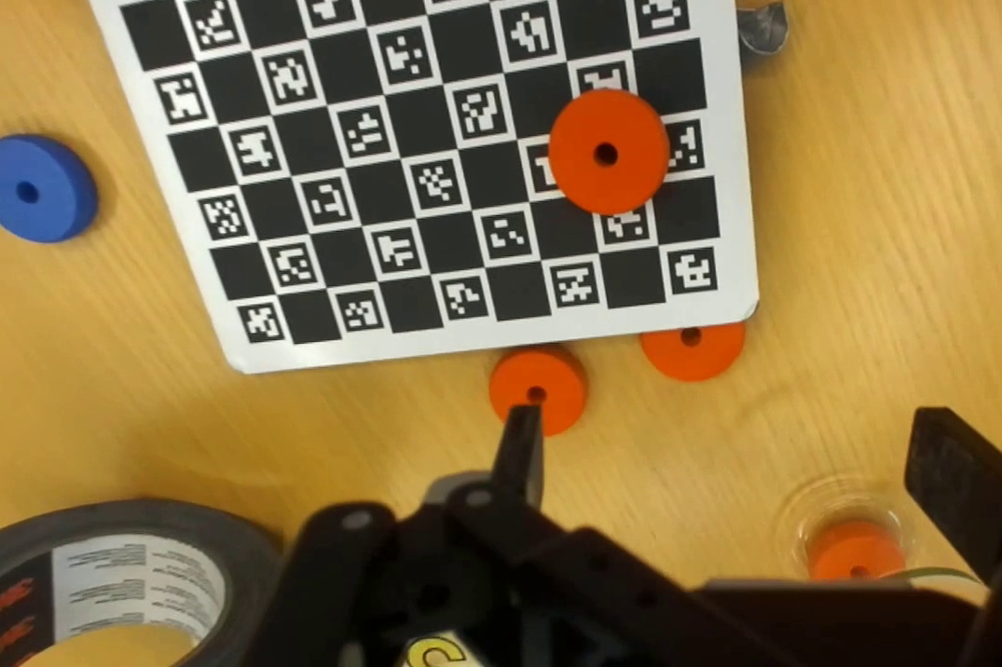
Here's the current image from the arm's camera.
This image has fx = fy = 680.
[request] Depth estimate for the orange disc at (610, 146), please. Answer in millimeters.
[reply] It's about 212 millimeters away.
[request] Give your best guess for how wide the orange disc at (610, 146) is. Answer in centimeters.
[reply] I'd say 3.7 centimeters.
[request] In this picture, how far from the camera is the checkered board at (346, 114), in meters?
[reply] It's 0.223 meters away.
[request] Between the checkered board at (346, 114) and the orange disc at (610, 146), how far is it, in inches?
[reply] 3.5 inches or so.
